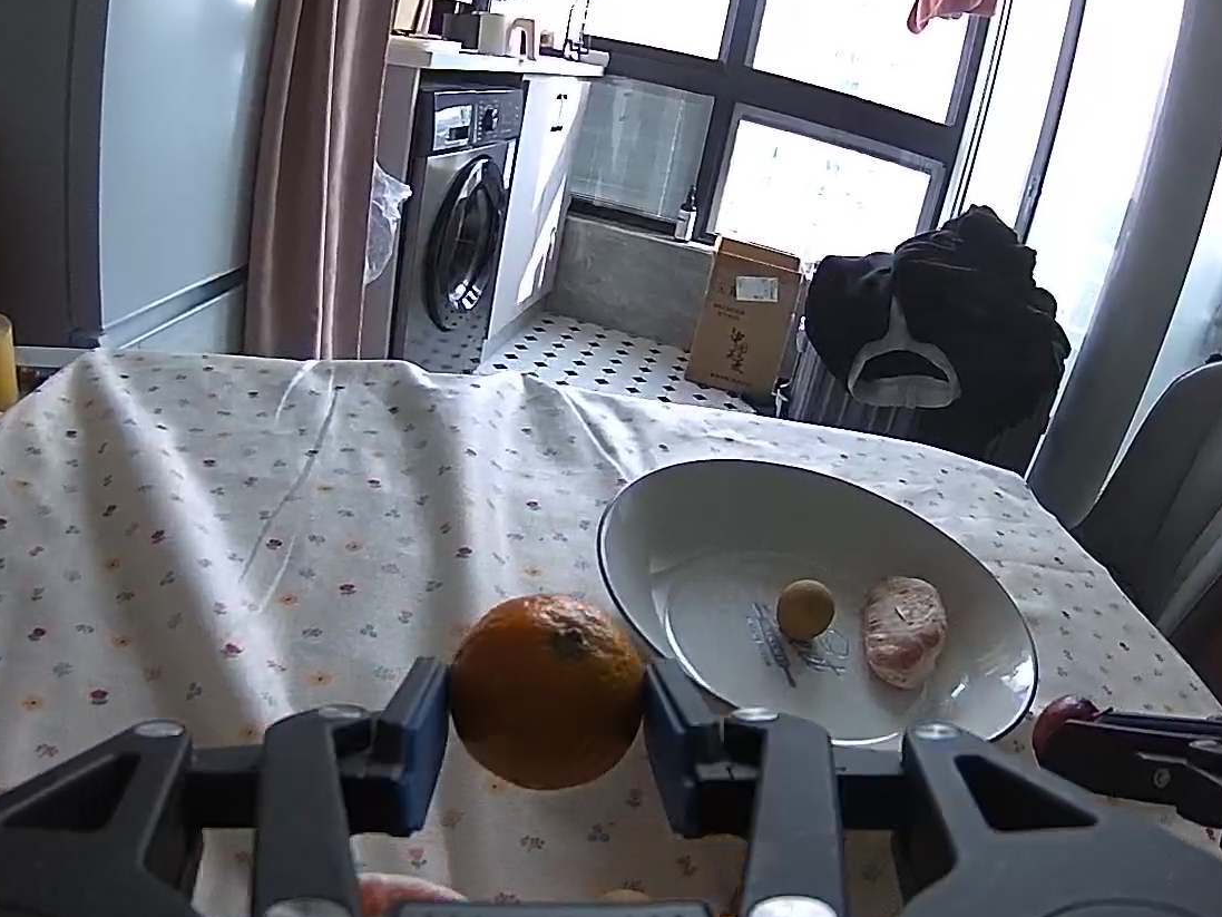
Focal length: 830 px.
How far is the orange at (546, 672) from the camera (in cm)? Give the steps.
Actual size: about 3.3 cm
Opposite edges: (546, 595), (546, 788)
Apparent size = 788 - 595 = 193 px
Distance = focal length * actual size / apparent size = 830 * 3.3 / 193 = 14.2 cm
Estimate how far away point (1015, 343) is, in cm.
111.5
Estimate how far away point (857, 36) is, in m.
2.32
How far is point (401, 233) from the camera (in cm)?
165.0
